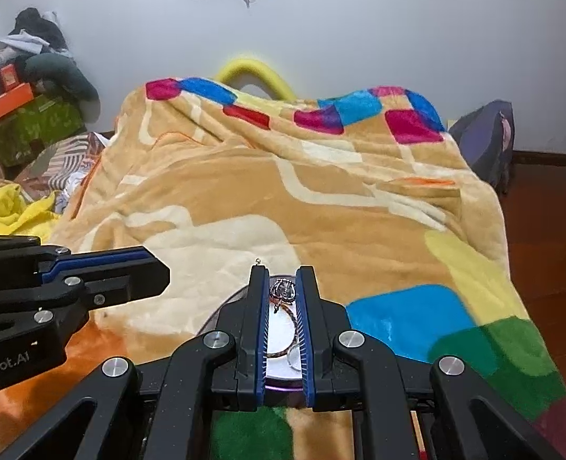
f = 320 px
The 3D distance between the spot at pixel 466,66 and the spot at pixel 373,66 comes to 43.8 centimeters.
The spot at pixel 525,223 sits 107.5 centimeters from the camera.
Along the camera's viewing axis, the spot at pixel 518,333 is 21.0 centimeters out.
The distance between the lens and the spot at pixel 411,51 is 115.6 centimeters.
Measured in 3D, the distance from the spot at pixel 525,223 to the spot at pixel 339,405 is 141.4 centimeters.
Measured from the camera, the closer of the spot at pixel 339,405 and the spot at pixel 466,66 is the spot at pixel 339,405.
